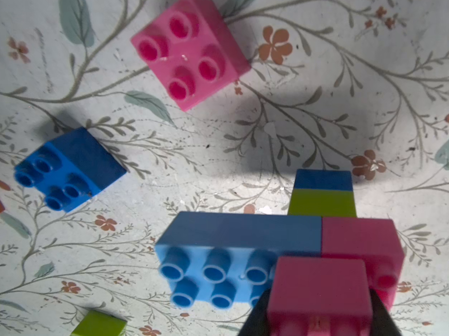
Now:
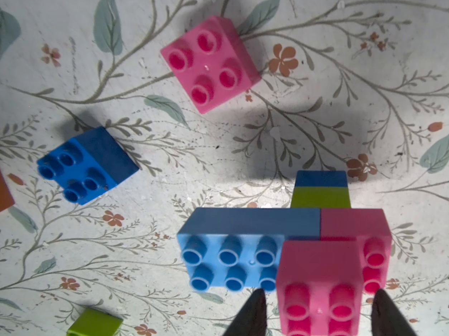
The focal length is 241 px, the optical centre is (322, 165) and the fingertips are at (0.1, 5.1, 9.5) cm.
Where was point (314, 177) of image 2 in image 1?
[315, 178]
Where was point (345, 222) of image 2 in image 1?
[350, 235]
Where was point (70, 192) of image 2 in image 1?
[51, 200]
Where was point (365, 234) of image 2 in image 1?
[372, 252]
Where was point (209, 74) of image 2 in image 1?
[187, 65]
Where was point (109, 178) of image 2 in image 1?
[92, 184]
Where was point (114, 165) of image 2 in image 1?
[99, 168]
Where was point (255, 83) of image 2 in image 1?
[243, 73]
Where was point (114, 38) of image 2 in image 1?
[84, 28]
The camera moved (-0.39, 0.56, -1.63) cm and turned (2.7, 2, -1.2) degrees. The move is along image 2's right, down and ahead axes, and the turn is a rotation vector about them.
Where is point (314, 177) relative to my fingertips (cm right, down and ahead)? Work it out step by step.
Match in image 1: (315, 178)
Lens distortion: small
Corrected for the turn = (315, 178) rotated by (-2.7, -2, 1.2) degrees = (306, 189)
Disparity in y = 189 - 177 = 12 px
Pixels from centre = 189 - 165 = 24 px
Depth = (focal length · move down - pixels from centre · move ahead) / disparity = (241 · 0.56 - 24 · (-1.63)) / 12 = (134.96 - (-39.12)) / 12 = 174.08 / 12 = 14.5 cm
Right of the camera = (x - centre x) · depth / focal length = (314 - 322) · 14.5 / 241 = -0.5 cm
Down from the camera = (y - centre y) · depth / focal length = (177 - 165) · 14.5 / 241 = 0.7 cm
From the fingertips = (right, down, depth) - fingertips = (-0.5, 0.7, 14.5) - (0.1, 5.1, 9.5) = (-0.6, -4.4, 5.0) cm
If I closed now, would that point be between the fingertips? no
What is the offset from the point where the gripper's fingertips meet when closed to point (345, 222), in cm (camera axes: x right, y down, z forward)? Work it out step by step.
Match in image 1: (350, 235)
Lens distortion: small
Corrected for the turn = (350, 235) rotated by (-2.7, -2, 1.2) degrees = (340, 248)
Disparity in y = 248 - 222 = 26 px
Pixels from centre = 248 - 165 = 83 px
Depth = (focal length · move down - pixels from centre · move ahead) / disparity = (241 · 0.56 - 83 · (-1.63)) / 26 = (134.96 - (-135.29)) / 26 = 270.25 / 26 = 10.4 cm
Right of the camera ≈ 1.0 cm
Down from the camera ≈ 2.3 cm
From the fingertips = (right, down, depth) - fingertips = (1.0, 2.3, 10.4) - (0.1, 5.1, 9.5) = (0.9, -2.8, 0.9) cm
If I closed now, would that point be between the fingertips? no
